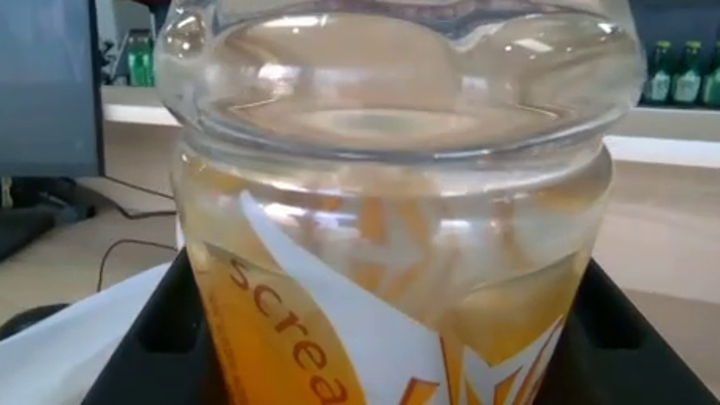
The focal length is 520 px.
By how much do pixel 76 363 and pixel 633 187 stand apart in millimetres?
494

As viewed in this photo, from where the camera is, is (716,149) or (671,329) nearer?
(716,149)

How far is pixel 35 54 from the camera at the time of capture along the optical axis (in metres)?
0.545

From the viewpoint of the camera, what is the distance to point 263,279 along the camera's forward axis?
7.0 centimetres

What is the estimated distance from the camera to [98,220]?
71.2cm

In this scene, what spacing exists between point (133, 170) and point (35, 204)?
0.530 ft

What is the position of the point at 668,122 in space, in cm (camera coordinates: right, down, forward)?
(25.7, -6.7, 44.7)

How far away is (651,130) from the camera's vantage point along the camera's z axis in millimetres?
421

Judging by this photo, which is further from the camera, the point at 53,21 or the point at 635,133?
the point at 53,21

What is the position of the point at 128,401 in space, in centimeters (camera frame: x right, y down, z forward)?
(-3.2, 2.8, 7.0)

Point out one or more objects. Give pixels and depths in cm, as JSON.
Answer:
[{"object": "orange juice bottle", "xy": [386, 249], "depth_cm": 6.8}]

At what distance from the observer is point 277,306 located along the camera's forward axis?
71 millimetres

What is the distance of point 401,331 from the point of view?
0.231 feet

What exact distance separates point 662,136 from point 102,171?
54.0cm

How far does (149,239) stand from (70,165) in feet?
0.458

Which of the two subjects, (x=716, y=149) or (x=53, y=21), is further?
(x=53, y=21)

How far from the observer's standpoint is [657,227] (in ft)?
1.671

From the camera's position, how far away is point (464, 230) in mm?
69
